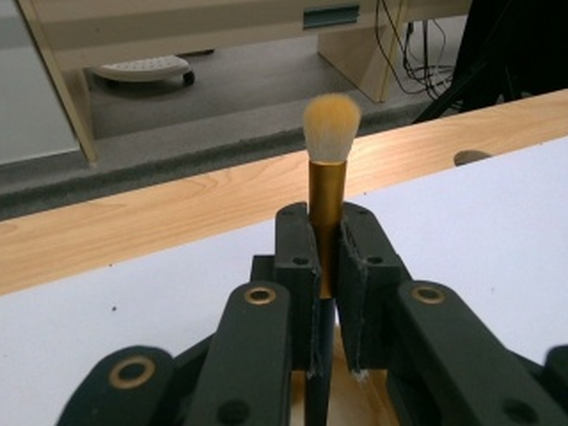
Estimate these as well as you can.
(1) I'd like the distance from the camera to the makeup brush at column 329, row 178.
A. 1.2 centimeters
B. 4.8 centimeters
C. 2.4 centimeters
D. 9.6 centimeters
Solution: D
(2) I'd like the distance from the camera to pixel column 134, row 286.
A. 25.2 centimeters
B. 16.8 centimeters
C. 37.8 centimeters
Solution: A
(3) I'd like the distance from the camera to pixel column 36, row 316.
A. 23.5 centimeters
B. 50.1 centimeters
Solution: A
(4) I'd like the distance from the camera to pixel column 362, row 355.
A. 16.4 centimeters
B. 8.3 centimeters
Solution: B
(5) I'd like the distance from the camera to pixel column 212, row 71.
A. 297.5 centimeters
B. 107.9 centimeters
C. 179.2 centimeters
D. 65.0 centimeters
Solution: C
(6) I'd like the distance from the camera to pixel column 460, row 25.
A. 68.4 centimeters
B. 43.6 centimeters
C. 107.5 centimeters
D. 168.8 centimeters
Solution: D
